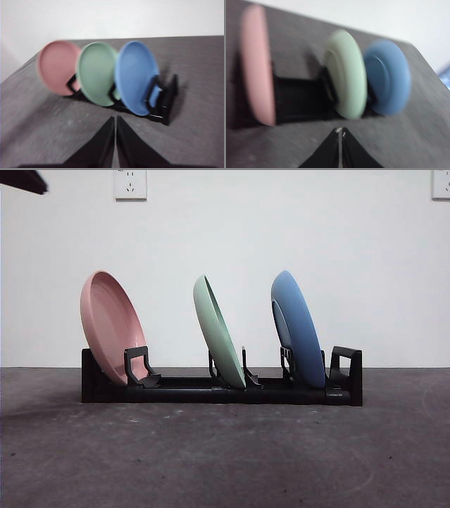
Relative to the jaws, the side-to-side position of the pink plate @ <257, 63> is 0.102 metres to the left.
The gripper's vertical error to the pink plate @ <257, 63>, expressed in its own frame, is 0.019 metres up.
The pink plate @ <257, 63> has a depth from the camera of 0.229 metres.
